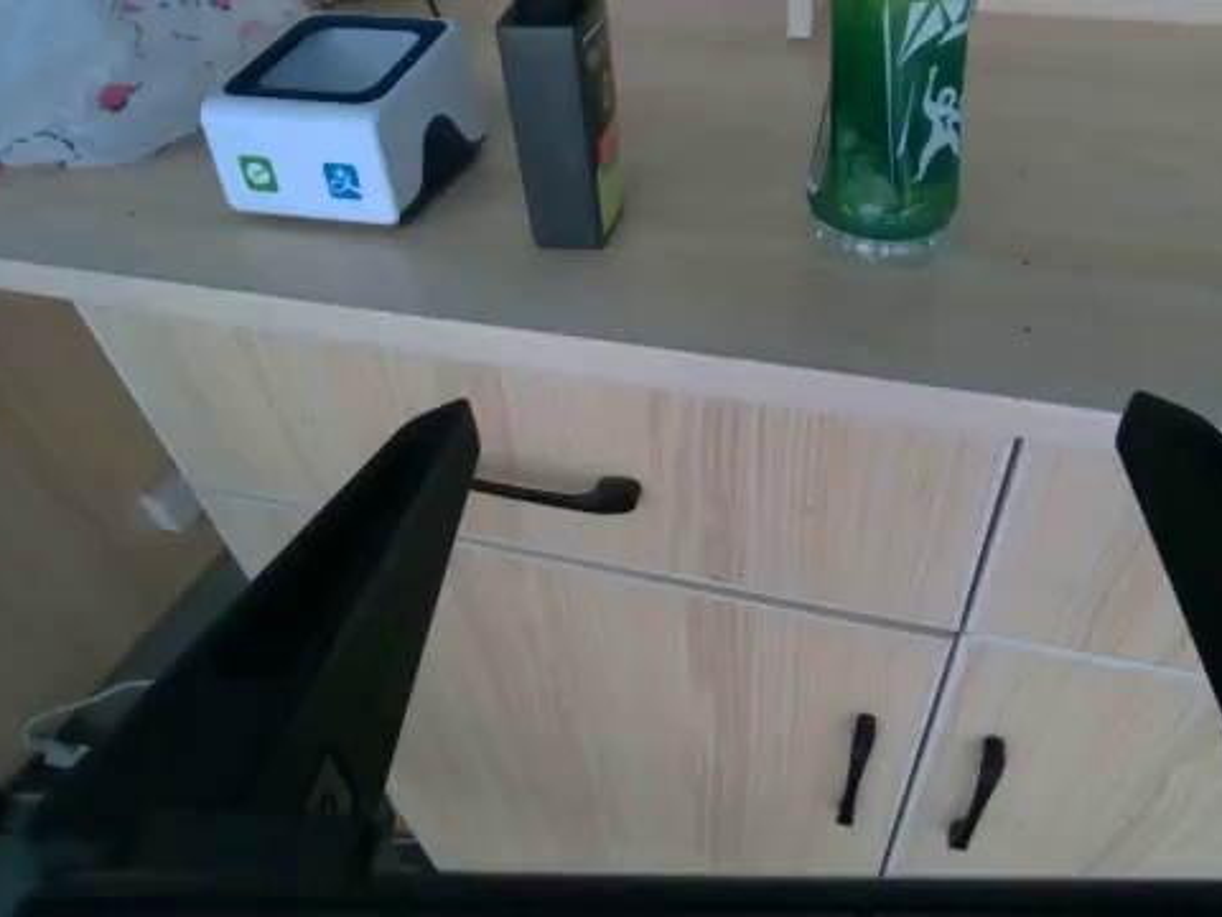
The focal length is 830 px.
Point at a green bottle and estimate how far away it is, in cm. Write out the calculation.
Location: (884, 174)
Opposite edges: (822, 122), (962, 132)
Size in the image = √((962 − 822)² + (132 − 122)²) = 140 px
True size ≈ 5.7 cm
Depth = focal length × true size ÷ size in the image = 830 × 5.7 ÷ 140 = 33.8 cm
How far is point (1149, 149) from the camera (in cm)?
46.7
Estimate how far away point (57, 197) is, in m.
0.45
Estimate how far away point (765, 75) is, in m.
0.56
